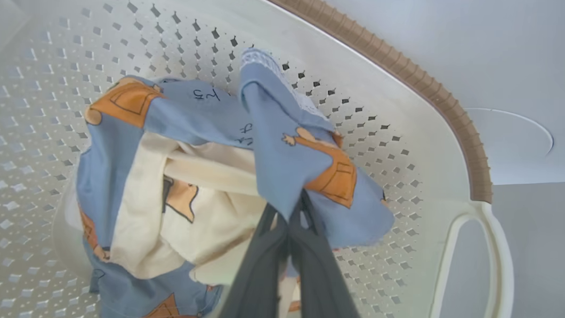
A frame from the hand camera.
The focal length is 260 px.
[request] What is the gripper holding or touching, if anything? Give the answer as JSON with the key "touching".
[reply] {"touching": "blue fabric with an orange print"}
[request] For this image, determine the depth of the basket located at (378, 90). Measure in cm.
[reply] 16 cm
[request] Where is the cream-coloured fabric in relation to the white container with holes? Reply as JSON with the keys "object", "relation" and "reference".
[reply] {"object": "cream-coloured fabric", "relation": "in", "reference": "white container with holes"}
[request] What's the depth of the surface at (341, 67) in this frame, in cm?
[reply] 15 cm
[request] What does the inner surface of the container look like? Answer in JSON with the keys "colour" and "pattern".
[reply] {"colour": "white", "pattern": "many small holes"}
